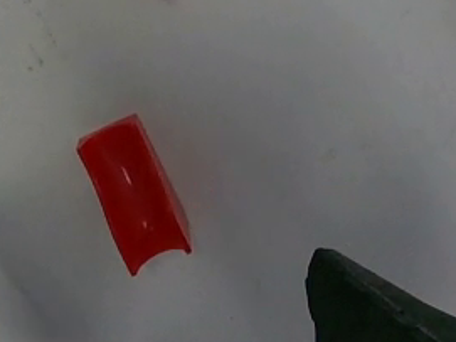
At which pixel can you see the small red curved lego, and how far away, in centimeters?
column 133, row 194, 16 cm
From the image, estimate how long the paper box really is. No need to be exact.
Paper box not found.
